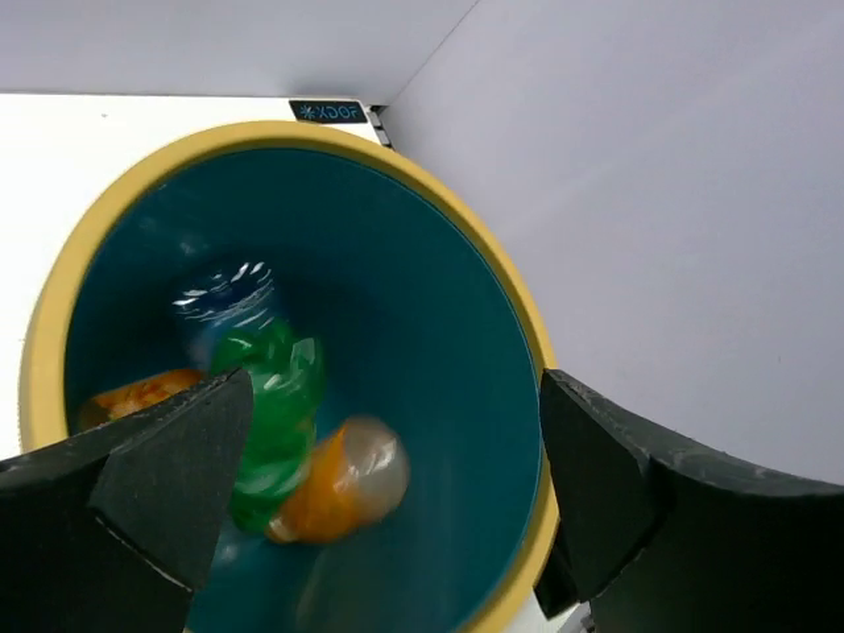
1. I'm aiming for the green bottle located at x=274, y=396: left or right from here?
left
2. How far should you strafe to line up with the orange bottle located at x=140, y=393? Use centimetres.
14.7 cm to the left
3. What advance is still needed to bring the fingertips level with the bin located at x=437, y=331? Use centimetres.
13.1 cm
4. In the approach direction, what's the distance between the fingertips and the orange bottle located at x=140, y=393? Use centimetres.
6.8 cm
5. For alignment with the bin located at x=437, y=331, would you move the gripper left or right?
right
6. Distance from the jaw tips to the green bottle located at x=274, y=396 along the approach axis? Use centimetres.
7.2 cm
